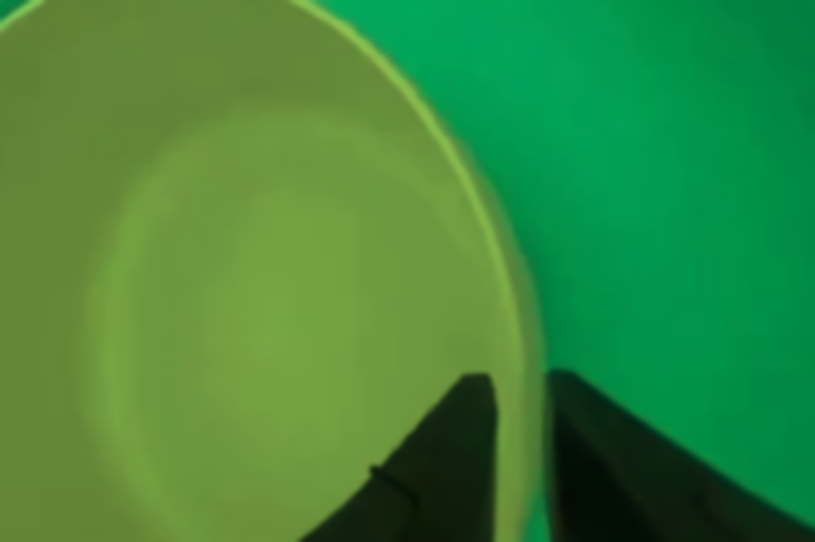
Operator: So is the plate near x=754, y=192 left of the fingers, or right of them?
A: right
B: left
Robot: A
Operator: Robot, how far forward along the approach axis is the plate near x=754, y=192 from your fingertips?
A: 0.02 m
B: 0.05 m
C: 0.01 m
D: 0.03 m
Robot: B
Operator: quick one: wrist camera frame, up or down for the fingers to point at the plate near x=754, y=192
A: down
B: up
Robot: B
